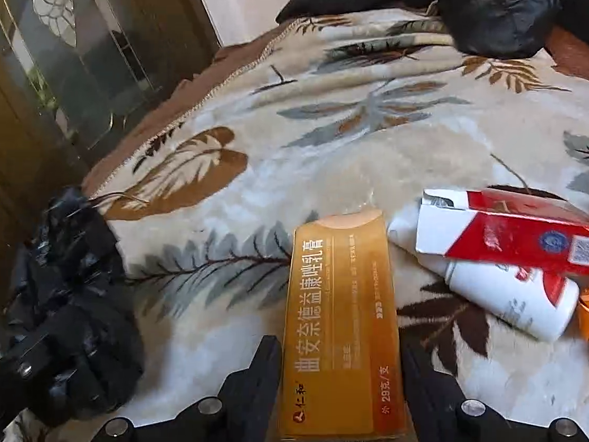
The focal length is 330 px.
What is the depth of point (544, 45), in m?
0.296
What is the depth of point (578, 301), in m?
0.109
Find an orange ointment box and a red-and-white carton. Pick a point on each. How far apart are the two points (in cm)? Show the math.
Orange ointment box: pixel (338, 318), depth: about 12.6 cm
Red-and-white carton: pixel (518, 236), depth: about 11.6 cm
Offset across the image: about 8.0 cm
Depth offset = 12.6 - 11.6 = 1.0 cm
Total distance = sqrt(offset across the image^2 + depth offset^2) = sqrt(8.0^2 + 1.0^2) = 8.1 cm
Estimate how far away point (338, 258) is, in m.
0.145
